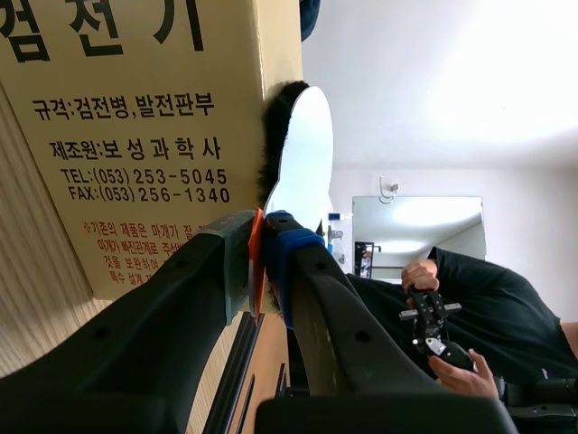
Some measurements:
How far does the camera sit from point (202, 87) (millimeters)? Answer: 120 millimeters
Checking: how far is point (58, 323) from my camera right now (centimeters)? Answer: 16.4 centimeters
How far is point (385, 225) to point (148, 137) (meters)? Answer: 3.054 meters
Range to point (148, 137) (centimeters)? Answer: 13.3 centimeters
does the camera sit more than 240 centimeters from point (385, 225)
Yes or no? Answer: yes
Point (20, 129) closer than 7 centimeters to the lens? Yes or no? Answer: no
